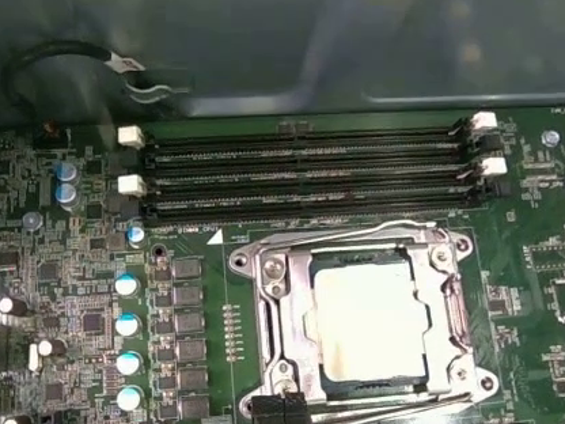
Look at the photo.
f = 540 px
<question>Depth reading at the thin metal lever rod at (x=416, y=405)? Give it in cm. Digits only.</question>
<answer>21.0</answer>
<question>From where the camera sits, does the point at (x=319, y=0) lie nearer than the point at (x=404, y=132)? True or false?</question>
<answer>true</answer>
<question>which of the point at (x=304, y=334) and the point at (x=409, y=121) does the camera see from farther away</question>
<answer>point at (x=409, y=121)</answer>
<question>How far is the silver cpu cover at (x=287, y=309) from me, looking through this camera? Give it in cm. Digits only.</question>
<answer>20.9</answer>
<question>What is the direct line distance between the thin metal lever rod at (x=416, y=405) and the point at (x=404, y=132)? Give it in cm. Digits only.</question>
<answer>11.3</answer>
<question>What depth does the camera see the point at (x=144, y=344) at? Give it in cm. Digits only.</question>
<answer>20.3</answer>
